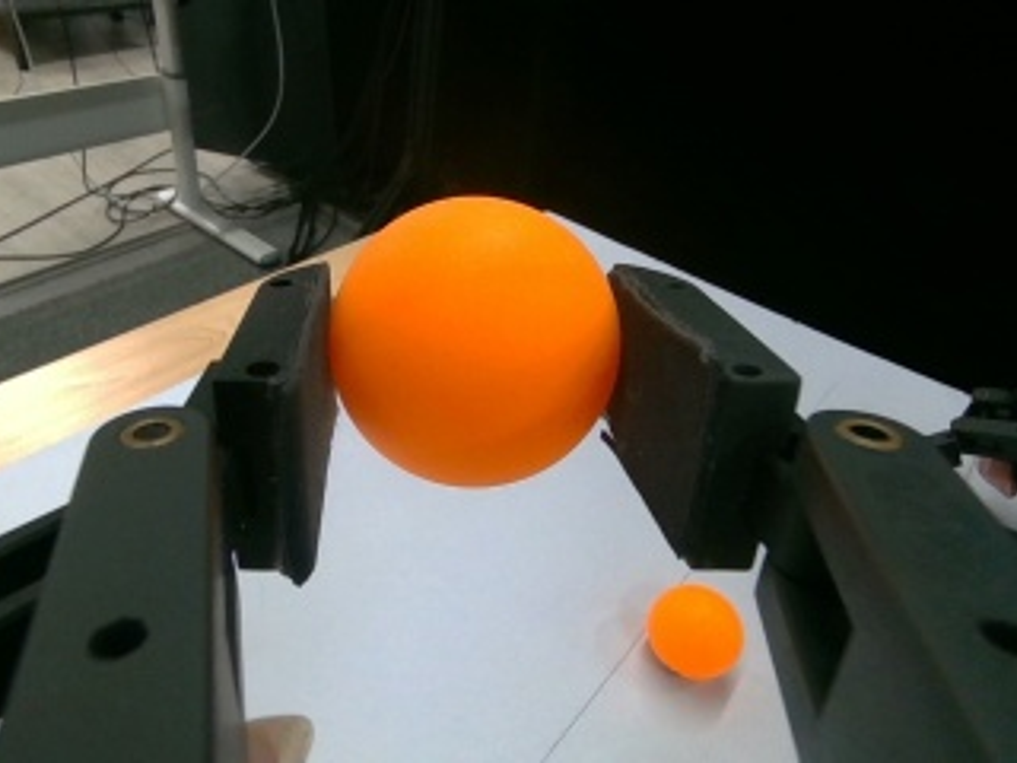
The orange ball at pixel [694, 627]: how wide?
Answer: 39 mm wide.
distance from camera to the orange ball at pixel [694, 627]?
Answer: Somewhere near 293 mm.
